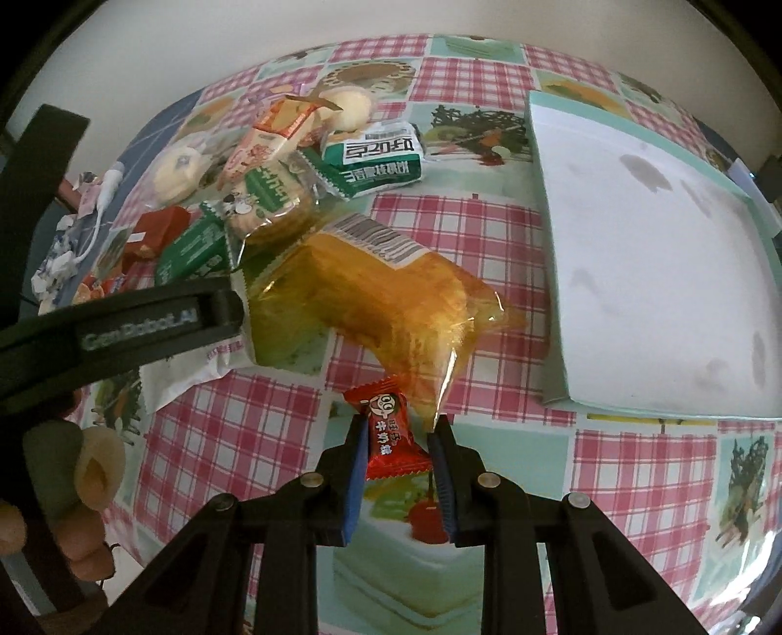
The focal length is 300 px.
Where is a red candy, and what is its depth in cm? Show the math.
Pixel: (395, 453)
Opposite edges: (374, 383), (400, 475)
Size in pixels = √((400 - 374)² + (475 - 383)²) = 96 px
Physical size ≈ 3.7 cm
Depth = focal length · physical size / size in pixels = 300 · 3.7 / 96 = 11.6 cm
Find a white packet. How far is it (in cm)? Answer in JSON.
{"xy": [169, 378], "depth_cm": 12.9}
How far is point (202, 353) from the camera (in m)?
0.131
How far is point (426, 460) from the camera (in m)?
0.105
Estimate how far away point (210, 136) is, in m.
0.239
